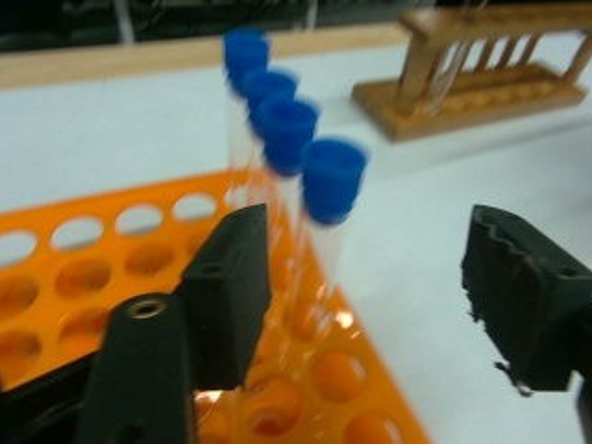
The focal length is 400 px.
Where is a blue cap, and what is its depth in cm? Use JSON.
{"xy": [335, 160], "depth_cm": 10.2}
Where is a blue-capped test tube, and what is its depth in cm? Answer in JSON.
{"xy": [245, 41], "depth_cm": 13.7}
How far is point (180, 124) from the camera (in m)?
0.289
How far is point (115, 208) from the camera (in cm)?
16.5
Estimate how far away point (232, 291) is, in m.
0.072
